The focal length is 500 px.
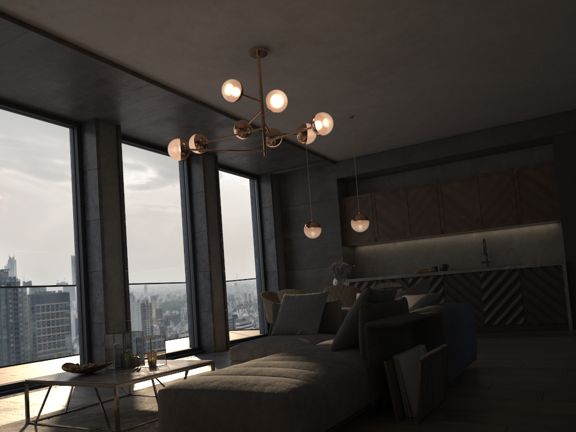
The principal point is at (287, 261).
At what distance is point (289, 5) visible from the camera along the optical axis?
3.94 metres

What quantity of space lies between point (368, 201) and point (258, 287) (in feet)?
8.13

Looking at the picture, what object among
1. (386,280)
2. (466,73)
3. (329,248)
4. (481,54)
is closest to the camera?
(481,54)

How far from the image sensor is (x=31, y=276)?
17.3 ft

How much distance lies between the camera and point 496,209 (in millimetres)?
7587

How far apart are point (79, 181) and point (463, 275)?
556 cm

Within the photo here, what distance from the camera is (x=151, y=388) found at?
4.47 m

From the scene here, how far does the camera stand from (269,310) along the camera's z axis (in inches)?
271

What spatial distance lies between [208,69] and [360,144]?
139 inches

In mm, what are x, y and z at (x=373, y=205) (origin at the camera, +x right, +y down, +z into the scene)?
(1484, -977, 8591)

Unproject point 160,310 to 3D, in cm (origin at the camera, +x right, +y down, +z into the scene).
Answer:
(-176, 67, 685)

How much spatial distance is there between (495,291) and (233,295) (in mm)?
4107

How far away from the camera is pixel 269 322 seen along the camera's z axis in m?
6.92

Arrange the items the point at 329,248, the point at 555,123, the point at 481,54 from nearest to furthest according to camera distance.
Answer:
the point at 481,54
the point at 555,123
the point at 329,248

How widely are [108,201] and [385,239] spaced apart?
458 cm

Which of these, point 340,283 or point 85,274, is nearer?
point 85,274

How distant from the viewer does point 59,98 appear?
5.23 meters

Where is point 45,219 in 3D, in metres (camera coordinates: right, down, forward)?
(-2.68, -0.47, 5.49)

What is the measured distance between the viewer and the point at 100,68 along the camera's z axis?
466cm

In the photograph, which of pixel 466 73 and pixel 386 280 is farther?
pixel 386 280

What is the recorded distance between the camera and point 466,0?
4052 mm

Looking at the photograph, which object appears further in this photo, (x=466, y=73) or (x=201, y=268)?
(x=201, y=268)

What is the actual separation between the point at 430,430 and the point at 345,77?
395 cm
